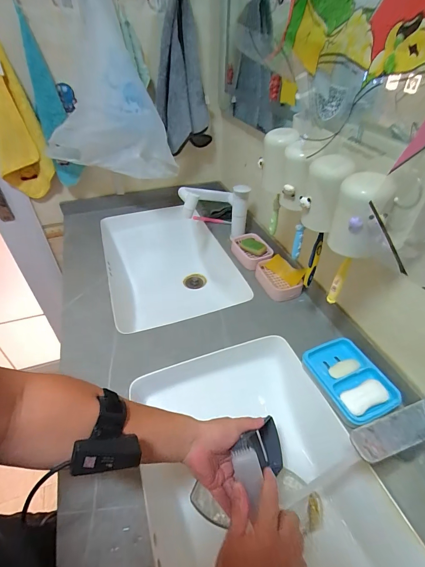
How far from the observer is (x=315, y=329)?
678mm

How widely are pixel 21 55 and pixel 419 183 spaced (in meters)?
0.983

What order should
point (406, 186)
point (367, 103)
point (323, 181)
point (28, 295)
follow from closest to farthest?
point (406, 186)
point (323, 181)
point (367, 103)
point (28, 295)

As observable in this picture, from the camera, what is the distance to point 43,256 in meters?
1.101

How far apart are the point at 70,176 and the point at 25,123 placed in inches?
6.51

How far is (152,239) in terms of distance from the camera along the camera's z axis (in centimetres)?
101.6

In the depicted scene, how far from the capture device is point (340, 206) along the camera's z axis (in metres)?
0.394

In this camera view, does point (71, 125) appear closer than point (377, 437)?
No

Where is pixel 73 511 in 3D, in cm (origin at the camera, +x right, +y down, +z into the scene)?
(-19.5, 32.1, 40.7)

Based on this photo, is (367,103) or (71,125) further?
(71,125)

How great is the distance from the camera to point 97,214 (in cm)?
101.3

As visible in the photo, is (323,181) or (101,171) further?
(101,171)

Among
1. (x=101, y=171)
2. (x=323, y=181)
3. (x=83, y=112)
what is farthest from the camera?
(x=101, y=171)

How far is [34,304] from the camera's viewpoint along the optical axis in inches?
48.88

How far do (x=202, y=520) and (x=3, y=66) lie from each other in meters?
1.126

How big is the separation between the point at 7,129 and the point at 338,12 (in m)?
0.842

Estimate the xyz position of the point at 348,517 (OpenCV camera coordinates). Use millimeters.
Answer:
(247, 425, 526)

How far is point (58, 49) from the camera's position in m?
0.716

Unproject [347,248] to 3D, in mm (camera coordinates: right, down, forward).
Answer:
(188, -49, 403)

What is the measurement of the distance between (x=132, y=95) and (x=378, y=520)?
3.408 ft

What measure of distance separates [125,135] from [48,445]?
73.2 cm

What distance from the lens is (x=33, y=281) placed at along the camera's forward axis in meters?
1.172

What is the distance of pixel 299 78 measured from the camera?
47.3cm
